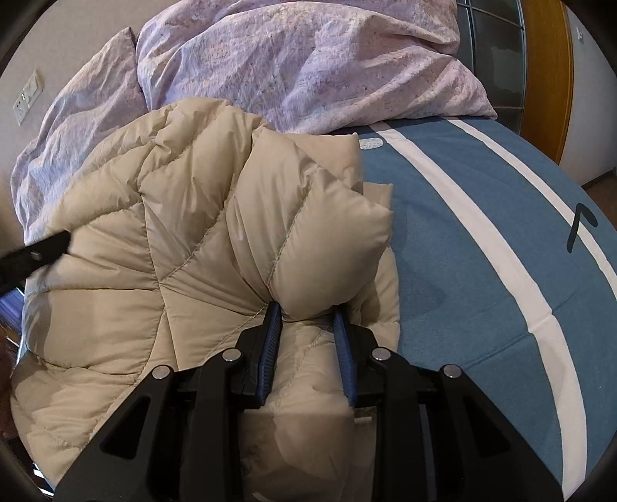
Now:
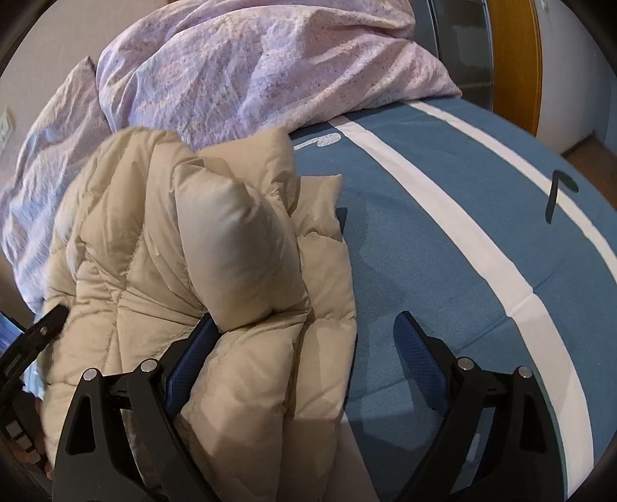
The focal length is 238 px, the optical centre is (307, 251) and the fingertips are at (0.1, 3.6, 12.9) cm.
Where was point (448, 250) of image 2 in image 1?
[482, 264]
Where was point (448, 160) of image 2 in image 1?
[484, 181]
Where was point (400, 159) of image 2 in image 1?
[440, 173]
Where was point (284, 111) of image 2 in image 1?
[329, 109]
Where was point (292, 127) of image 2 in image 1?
[335, 126]
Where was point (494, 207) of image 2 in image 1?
[523, 230]
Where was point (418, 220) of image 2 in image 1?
[456, 232]
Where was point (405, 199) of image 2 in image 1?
[445, 211]
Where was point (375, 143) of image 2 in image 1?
[417, 154]
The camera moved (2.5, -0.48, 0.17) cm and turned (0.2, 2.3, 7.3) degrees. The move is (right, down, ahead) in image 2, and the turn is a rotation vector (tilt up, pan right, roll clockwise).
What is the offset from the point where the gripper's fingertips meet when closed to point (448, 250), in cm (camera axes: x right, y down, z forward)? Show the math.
Match in image 1: (482, 264)
Lens distortion: too large to triangulate
Depth by eye ≈ 13.7 cm
Right of the camera ≈ 9.2 cm
Down from the camera ≈ -0.1 cm
From the fingertips = (right, down, depth) - fingertips = (9.2, -0.1, 13.7) - (0.1, 3.6, 12.9) = (9.1, -3.7, 0.8) cm
Between the fingers? no
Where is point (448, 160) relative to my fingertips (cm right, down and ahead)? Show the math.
Match in image 1: (484, 181)
Lens distortion: too large to triangulate
Depth by eye ≈ 19.1 cm
Right of the camera ≈ 13.8 cm
Down from the camera ≈ -8.9 cm
From the fingertips = (right, down, depth) - fingertips = (13.8, -8.9, 19.1) - (0.1, 3.6, 12.9) = (13.7, -12.5, 6.2) cm
Between the fingers? no
